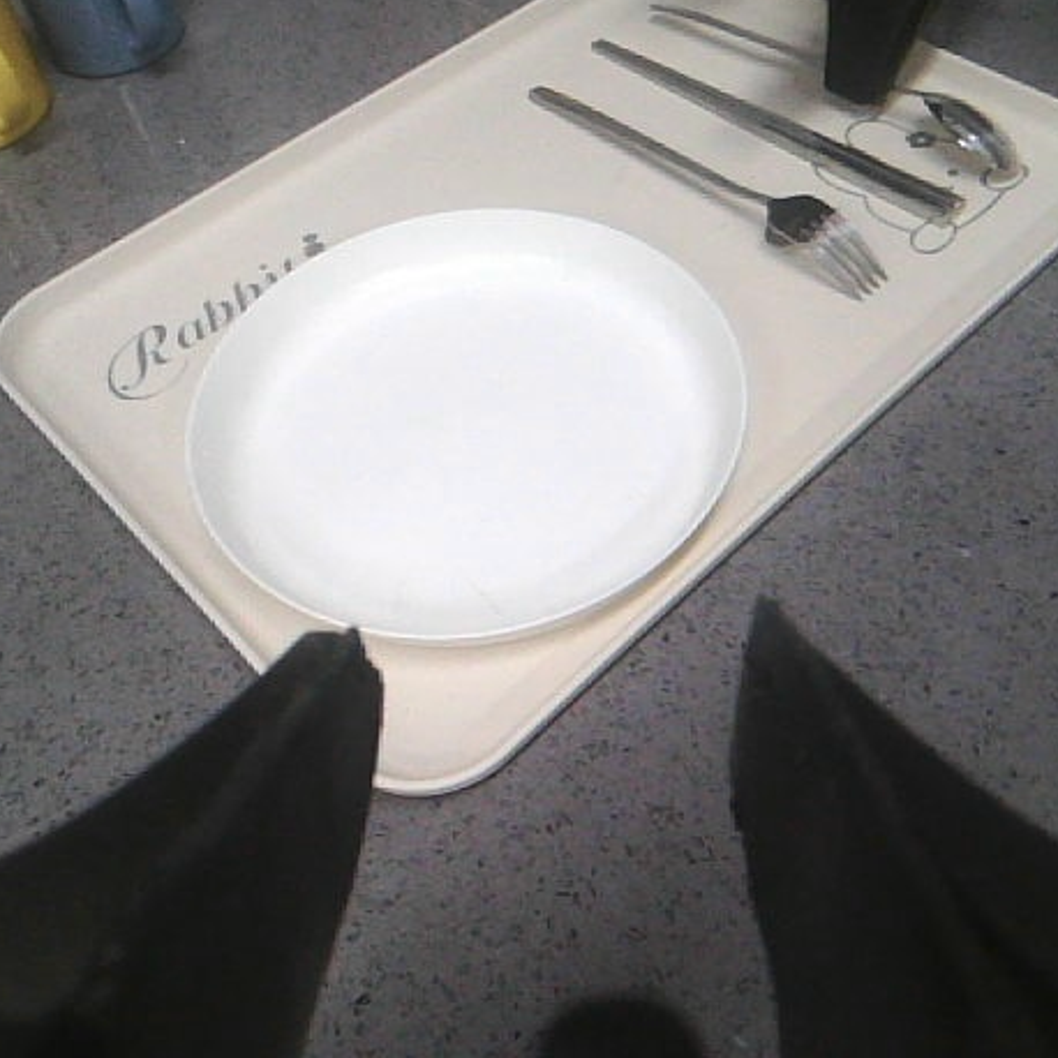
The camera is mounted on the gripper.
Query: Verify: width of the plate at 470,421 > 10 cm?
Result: yes
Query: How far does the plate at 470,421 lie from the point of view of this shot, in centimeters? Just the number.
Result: 38.8
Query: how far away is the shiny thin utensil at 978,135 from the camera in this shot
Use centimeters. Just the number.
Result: 45.6
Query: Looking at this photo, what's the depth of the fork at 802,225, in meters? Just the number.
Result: 0.429
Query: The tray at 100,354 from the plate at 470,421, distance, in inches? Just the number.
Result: 5.8
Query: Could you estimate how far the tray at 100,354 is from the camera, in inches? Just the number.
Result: 16.7
